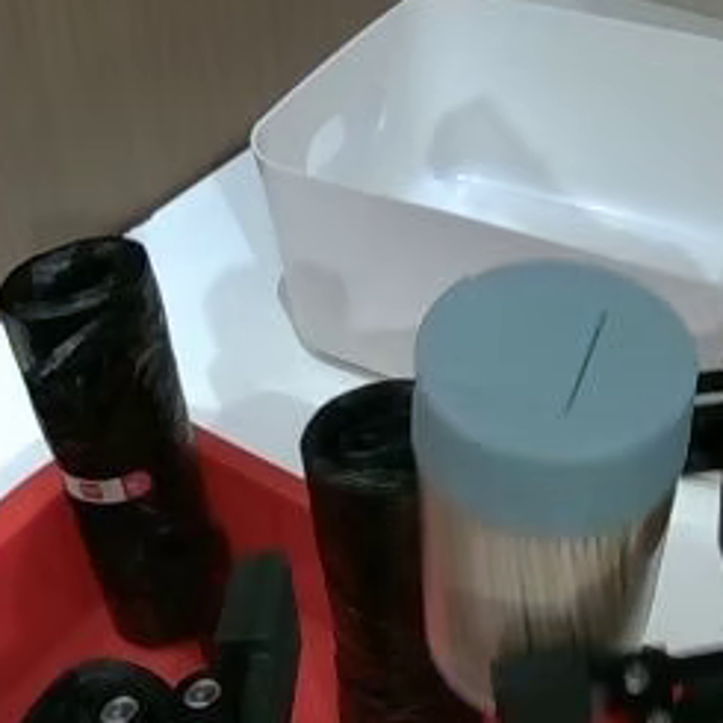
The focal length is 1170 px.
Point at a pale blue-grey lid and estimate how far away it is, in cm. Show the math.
Position in the image: (556, 370)
Opposite edges: (417, 391), (691, 405)
Span in pixels = sqrt((691 - 417)**2 + (405 - 391)**2) = 274 px
Actual span ~ 4.5 cm
Distance from the camera = focal length * actual span / span in pixels = 1170 * 4.5 / 274 = 19.2 cm
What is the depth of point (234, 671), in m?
0.16
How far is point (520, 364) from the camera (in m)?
0.20
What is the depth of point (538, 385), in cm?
19.4
